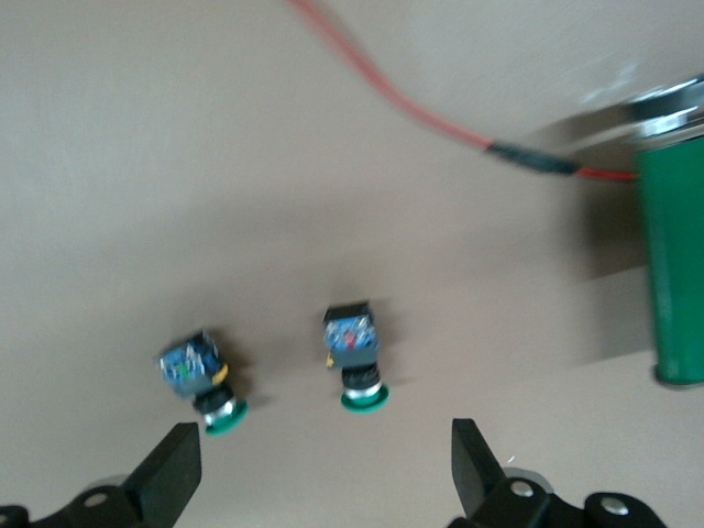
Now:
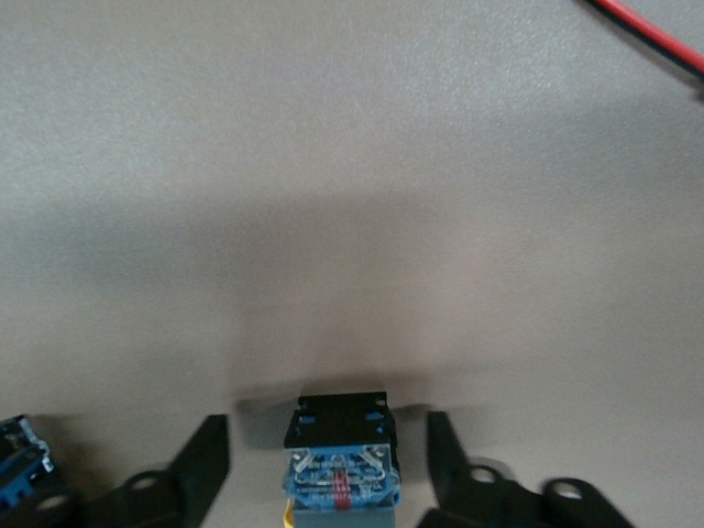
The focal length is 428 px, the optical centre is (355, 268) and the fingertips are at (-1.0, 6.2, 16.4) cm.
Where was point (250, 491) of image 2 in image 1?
[310, 357]
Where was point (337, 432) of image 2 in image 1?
[345, 315]
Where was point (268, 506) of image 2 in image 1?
[319, 361]
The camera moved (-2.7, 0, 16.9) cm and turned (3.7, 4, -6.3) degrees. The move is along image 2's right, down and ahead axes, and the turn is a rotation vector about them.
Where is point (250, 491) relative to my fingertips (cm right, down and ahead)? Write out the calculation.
In image 1: (310, 357)
Lens distortion: small
Without the rotation = (310, 357) rotated by (-3.7, -4, 6.3) degrees = (267, 380)
Parallax in y = 380 - 491 = -111 px
Pixels from centre = 380 - 268 = 112 px
Depth = (focal length × move down - pixels from centre × move ahead) / parallax = (428 × 0 - 112 × 16.9) / (-111) = (0 - 1892.8) / (-111) = -1892.8 / (-111) = 17.1 cm
Right of the camera = (x - centre x) × depth / focal length = (250 - 355) × 17.1 / 428 = -4.2 cm
Down from the camera = (y - centre y) × depth / focal length = (491 - 268) × 17.1 / 428 = 8.9 cm
Offset = (right, down, depth) - fingertips = (-4.2, 8.9, 17.1) - (-1.0, 6.2, 16.4) = (-3.2, 2.7, 0.7) cm
Between the fingers? no
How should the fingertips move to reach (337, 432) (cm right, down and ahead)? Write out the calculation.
In image 1: (345, 315)
Lens distortion: small
Without the rotation = (345, 315) rotated by (-3.7, -4, 6.3) degrees = (308, 340)
Parallax in y = 340 - 432 = -92 px
Pixels from centre = 340 - 268 = 72 px
Depth = (focal length × move down - pixels from centre × move ahead) / parallax = (428 × 0 - 72 × 16.9) / (-92) = (0 - 1216.8) / (-92) = -1216.8 / (-92) = 13.2 cm
Right of the camera = (x - centre x) × depth / focal length = (337 - 355) × 13.2 / 428 = -0.6 cm
Down from the camera = (y - centre y) × depth / focal length = (432 - 268) × 13.2 / 428 = 5.1 cm
Offset = (right, down, depth) - fingertips = (-0.6, 5.1, 13.2) - (-1.0, 6.2, 16.4) = (0.4, -1.1, -3.2) cm
Between the fingers? maybe
